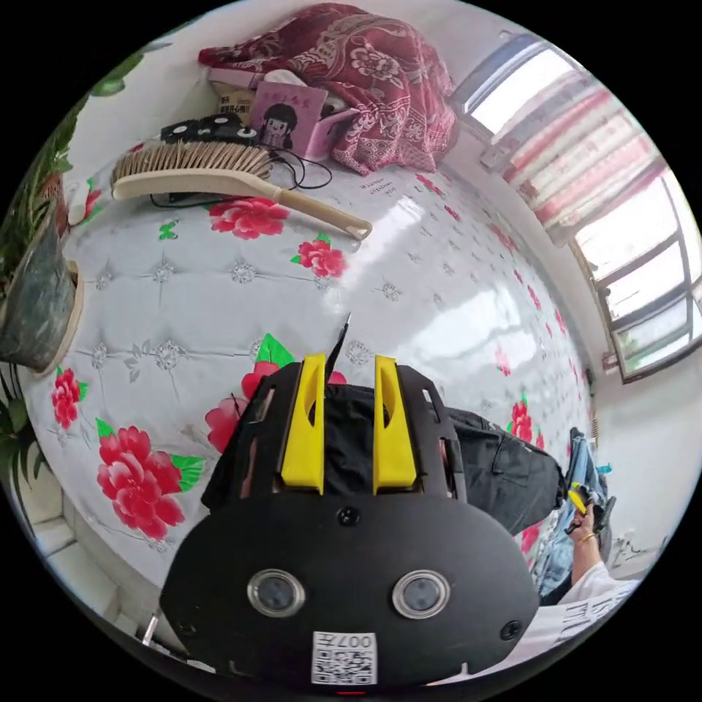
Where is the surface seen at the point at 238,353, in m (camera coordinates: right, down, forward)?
(-0.131, -0.004, 0.217)

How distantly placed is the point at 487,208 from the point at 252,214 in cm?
143.1

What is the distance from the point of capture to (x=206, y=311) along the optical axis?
21.2 cm

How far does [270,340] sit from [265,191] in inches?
9.68

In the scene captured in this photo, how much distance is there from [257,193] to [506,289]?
81.7cm

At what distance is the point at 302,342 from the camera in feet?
0.824

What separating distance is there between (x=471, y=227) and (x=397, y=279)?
631 mm

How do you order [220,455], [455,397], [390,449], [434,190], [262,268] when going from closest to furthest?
[390,449], [220,455], [262,268], [455,397], [434,190]

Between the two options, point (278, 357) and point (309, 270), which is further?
point (309, 270)

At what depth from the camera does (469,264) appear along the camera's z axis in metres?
0.526

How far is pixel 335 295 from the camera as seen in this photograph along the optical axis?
0.292 meters

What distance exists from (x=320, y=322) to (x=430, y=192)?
76.1cm

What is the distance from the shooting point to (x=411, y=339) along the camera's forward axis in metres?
0.328

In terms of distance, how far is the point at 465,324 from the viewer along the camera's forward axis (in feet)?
1.354

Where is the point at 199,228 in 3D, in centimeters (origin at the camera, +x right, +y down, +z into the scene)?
(-24.0, -20.1, 23.1)

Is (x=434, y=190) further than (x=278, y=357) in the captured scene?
Yes

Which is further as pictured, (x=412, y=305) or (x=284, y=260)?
(x=412, y=305)

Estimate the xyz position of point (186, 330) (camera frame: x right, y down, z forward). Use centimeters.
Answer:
(-19.7, -3.2, 19.7)

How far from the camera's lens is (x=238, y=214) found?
26.5 cm

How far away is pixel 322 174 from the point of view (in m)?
0.388

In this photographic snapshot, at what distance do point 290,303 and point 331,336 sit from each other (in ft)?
0.229

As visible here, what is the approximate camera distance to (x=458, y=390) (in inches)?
13.49

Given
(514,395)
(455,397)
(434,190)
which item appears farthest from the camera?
(434,190)
